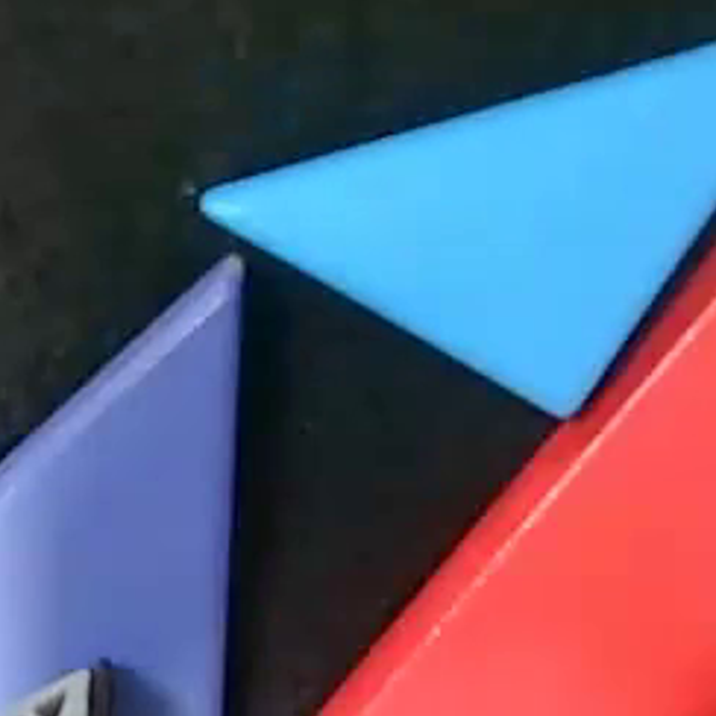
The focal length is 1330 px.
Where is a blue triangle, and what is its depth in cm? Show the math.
Position in the image: (529, 221)
Edge pixels: (508, 104), (591, 392)
Apparent size = √((591 - 508)² + (392 - 104)²) = 300 px
Physical size ≈ 2.4 cm
Distance from the camera = focal length · physical size / apparent size = 1330 · 2.4 / 300 = 10.6 cm
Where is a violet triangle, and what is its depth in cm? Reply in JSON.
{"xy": [104, 588], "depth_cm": 11.8}
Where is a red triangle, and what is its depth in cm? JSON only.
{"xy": [617, 676], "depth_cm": 11.6}
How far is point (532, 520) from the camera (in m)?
0.111
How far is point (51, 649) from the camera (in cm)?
12.0
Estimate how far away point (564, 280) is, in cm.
10.5
